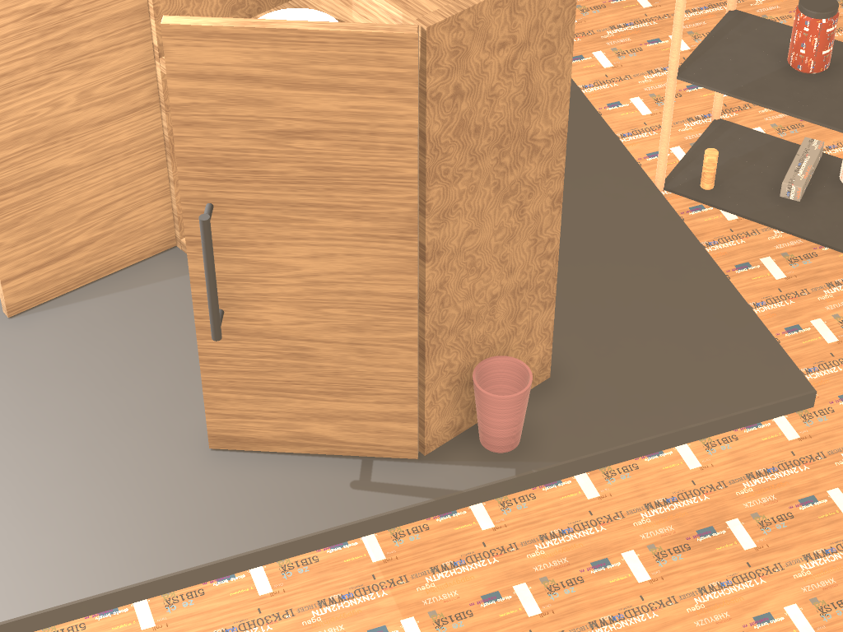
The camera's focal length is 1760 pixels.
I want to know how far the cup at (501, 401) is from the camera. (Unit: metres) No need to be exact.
The cup at (501, 401) sits 1.9 m from the camera.
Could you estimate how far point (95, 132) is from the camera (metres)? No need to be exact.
Measured from the camera, point (95, 132) is 2.1 m away.
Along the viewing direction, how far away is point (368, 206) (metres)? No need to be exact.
Measured from the camera, point (368, 206) is 1.8 m away.
